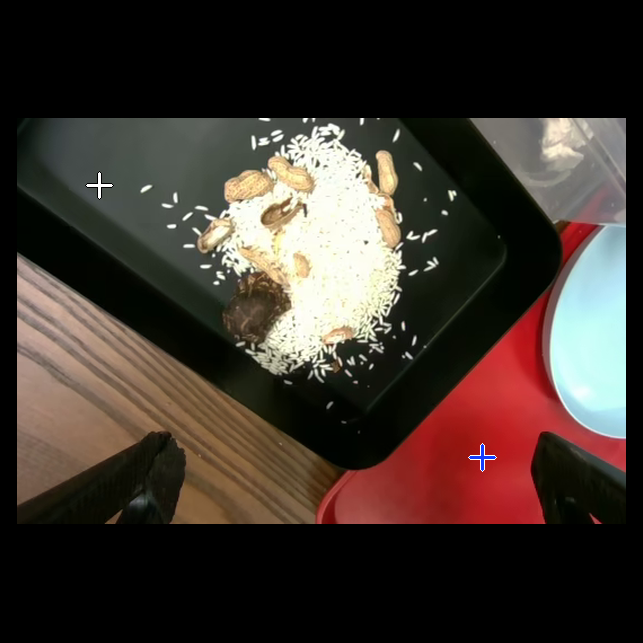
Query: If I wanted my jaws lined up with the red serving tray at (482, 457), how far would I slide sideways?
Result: right by 97 mm
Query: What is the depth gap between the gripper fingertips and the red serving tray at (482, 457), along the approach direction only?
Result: 139 mm
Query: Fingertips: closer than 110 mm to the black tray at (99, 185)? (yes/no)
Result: no
